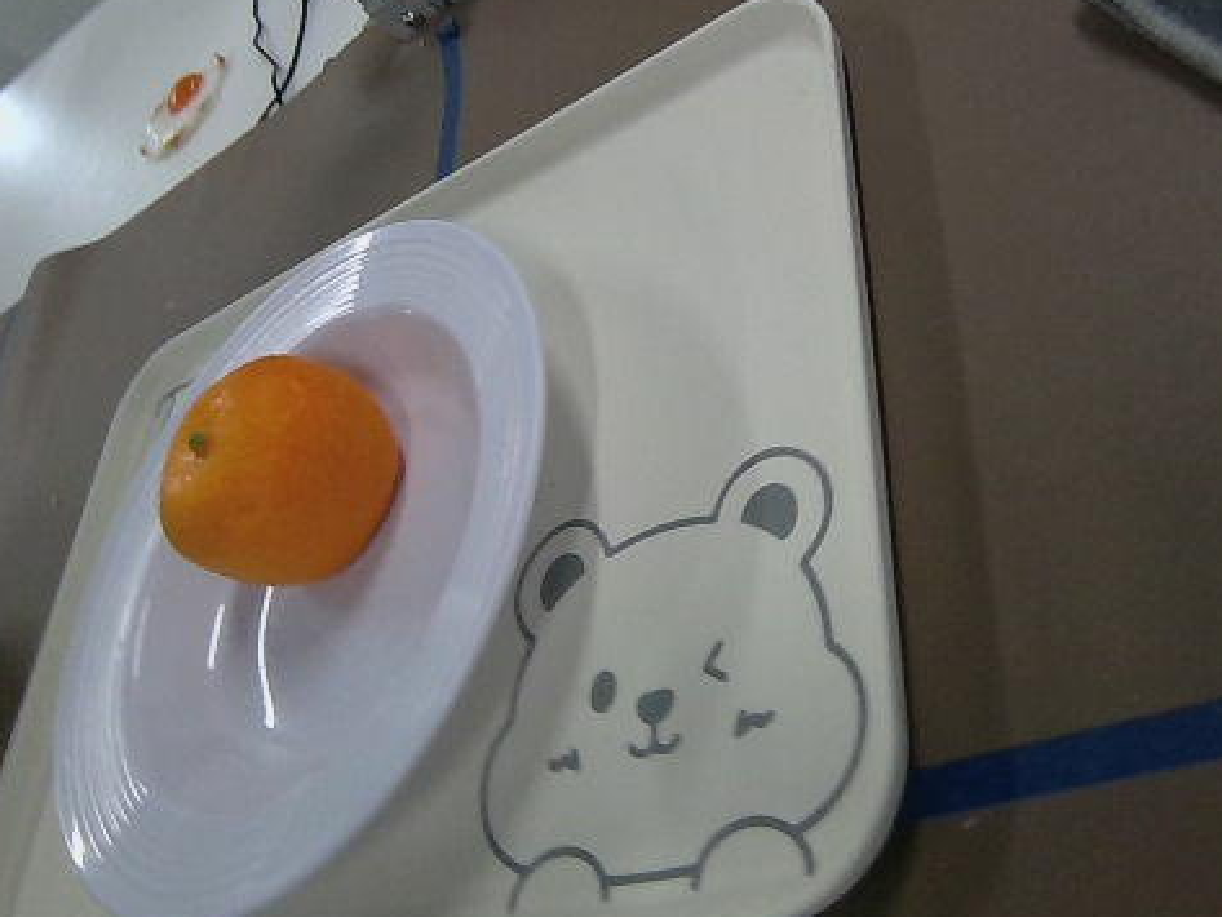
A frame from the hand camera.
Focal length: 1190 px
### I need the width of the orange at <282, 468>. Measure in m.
It's about 0.065m across.

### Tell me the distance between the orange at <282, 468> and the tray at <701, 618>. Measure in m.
About 0.134m apart.

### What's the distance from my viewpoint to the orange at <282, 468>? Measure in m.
0.339m or so.

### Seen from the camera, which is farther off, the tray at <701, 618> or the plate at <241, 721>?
The plate is further.

